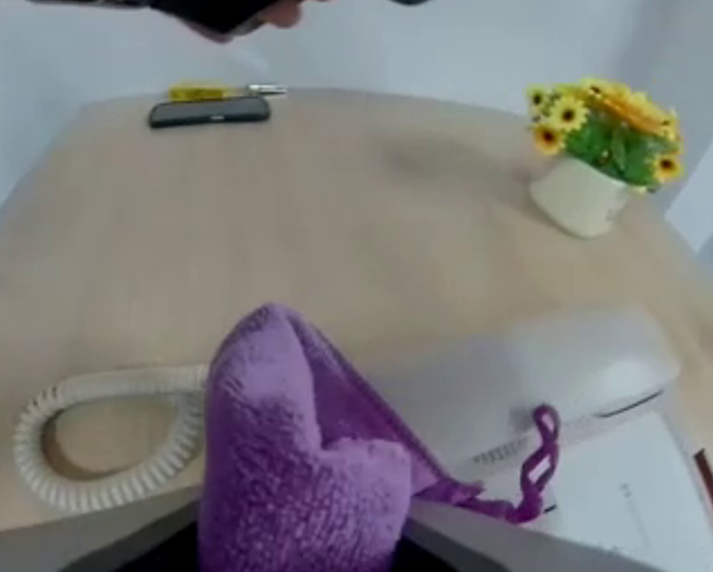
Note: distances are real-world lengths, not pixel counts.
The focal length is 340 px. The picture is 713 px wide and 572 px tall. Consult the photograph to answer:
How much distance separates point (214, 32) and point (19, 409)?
9.17 inches

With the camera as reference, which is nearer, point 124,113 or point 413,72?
point 124,113

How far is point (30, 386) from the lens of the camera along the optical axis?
0.14 meters

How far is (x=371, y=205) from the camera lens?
0.33 metres

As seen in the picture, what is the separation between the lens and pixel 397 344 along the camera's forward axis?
22.1cm

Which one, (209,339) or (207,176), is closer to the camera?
(209,339)

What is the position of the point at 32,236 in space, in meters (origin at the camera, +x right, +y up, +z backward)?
(-0.288, 0.055, -0.224)

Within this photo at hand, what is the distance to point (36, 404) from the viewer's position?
0.404 feet

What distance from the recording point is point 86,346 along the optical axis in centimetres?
16.9

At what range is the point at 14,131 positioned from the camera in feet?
1.40

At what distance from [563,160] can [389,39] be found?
0.42 m

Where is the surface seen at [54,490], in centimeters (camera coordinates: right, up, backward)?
(-13.8, -9.3, -10.2)

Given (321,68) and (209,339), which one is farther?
(321,68)

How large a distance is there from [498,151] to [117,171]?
53.5cm

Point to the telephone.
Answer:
[563,389]

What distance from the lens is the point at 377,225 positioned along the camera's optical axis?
31.1 cm

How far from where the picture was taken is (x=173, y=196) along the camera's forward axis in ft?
0.96

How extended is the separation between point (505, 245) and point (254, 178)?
0.850ft
